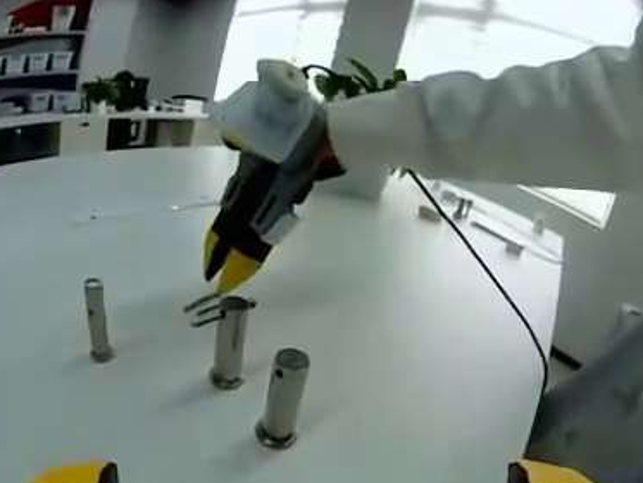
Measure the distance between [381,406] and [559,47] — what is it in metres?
2.679

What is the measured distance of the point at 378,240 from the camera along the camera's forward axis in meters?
0.640

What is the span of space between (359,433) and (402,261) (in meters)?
0.372

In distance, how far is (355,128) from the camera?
0.297m

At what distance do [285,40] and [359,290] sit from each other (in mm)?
3708

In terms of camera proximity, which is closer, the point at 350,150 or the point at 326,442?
the point at 326,442

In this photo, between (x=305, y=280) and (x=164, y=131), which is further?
(x=164, y=131)

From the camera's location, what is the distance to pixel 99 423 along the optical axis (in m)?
0.175

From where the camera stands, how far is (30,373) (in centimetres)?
18.8

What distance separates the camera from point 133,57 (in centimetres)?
450.6

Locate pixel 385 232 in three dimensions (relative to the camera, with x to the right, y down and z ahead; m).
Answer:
(0.124, -0.020, 0.704)

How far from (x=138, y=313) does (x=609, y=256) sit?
8.113ft

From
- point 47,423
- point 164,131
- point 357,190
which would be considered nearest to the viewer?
point 47,423

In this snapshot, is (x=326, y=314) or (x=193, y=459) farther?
(x=326, y=314)

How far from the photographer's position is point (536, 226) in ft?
4.714

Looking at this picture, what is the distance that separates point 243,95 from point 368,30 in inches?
117.94

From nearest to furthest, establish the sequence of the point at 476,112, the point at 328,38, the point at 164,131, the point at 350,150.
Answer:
the point at 476,112 → the point at 350,150 → the point at 328,38 → the point at 164,131

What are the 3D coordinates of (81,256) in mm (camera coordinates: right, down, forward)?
(-277, 5, 359)

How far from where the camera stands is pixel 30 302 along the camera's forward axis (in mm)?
260

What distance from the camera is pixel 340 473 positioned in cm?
18.9

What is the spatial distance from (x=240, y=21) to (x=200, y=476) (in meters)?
4.702

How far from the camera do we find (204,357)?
26.1 centimetres

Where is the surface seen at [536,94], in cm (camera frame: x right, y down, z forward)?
(17.3, -12.8, 24.4)
